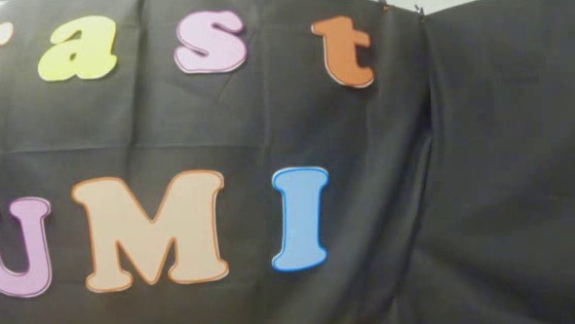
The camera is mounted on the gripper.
Could you estimate how far the spot at (384,304) is from the camera? No need to be exact. 107 cm.
Let me know the depth of the spot at (274,27). No need to be exact. 114 cm.
What is the distance between the camera and the spot at (228,306)? No need to be exact. 81 cm.
Out of the spot at (393,259) and the spot at (37,96), which one is the farther away? The spot at (393,259).
